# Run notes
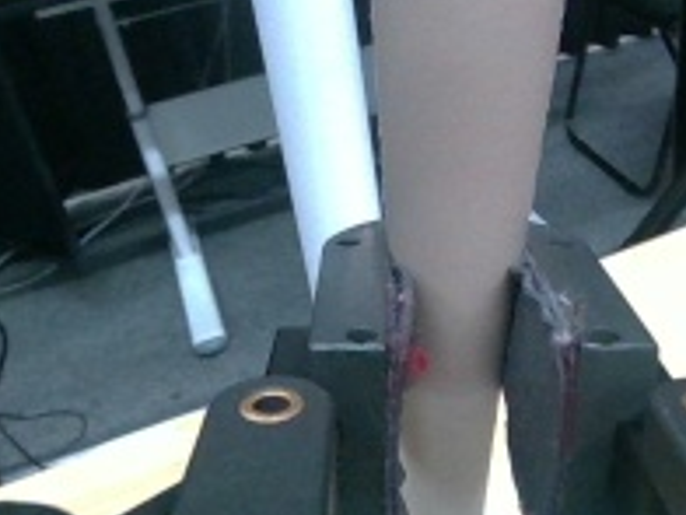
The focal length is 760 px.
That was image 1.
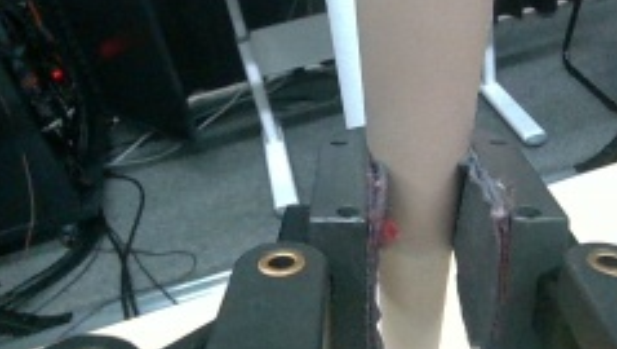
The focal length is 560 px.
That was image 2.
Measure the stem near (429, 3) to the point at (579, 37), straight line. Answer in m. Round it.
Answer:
2.4
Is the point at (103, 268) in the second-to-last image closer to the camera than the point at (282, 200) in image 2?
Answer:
No.
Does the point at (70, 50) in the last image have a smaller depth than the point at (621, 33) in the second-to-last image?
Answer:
Yes.
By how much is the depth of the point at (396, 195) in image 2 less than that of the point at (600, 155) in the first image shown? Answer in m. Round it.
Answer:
2.0
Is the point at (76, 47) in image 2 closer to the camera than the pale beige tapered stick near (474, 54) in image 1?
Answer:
No.
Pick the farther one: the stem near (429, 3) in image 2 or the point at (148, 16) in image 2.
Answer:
point at (148, 16) in image 2
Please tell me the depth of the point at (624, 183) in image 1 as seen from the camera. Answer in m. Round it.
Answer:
1.9
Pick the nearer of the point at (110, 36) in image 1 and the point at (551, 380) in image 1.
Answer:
point at (551, 380) in image 1
